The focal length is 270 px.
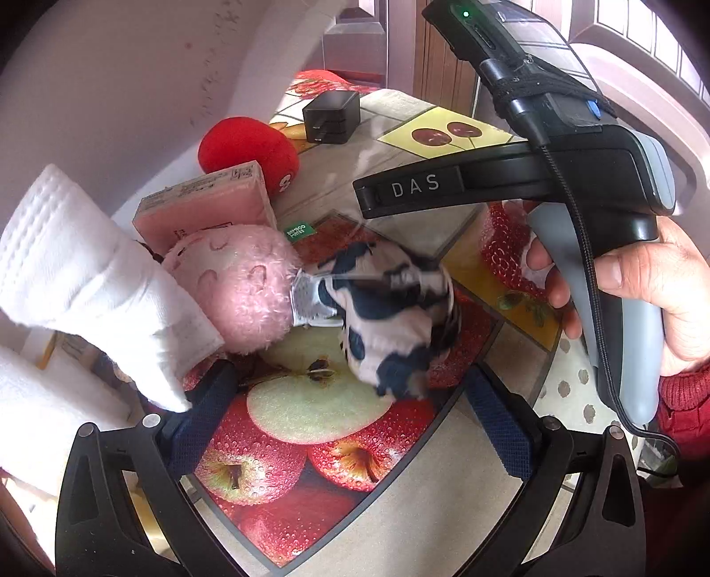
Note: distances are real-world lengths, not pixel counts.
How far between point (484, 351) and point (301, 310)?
0.09 m

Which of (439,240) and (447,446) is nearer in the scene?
(447,446)

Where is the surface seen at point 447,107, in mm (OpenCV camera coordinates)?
(161, -310, 364)

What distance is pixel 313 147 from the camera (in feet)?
0.74

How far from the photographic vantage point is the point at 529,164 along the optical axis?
2.61 inches

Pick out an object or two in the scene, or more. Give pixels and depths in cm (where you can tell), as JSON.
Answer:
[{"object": "tipped white box", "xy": [112, 79]}, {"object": "white towel", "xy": [79, 283]}, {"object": "red plush apple", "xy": [249, 146], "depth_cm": 13.8}, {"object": "fruit-print table", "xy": [400, 523], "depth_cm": 7.6}, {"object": "pink packet", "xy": [208, 208], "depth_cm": 10.9}, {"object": "pink plush", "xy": [249, 283], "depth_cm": 8.9}]

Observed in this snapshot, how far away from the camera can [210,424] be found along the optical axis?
80mm

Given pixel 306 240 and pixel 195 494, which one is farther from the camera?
pixel 306 240

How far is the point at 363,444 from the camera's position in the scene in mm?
96

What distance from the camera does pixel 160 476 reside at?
4.2cm

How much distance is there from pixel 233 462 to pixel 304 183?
0.601ft

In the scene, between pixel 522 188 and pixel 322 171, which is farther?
pixel 322 171

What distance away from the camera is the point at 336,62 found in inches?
21.84

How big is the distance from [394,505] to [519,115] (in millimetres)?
146

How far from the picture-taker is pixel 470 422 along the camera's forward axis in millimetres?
98

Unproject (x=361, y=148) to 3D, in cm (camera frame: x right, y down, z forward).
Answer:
(1.0, -12.7, 22.0)

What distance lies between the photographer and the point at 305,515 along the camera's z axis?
0.08 meters

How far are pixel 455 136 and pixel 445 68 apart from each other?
225 mm
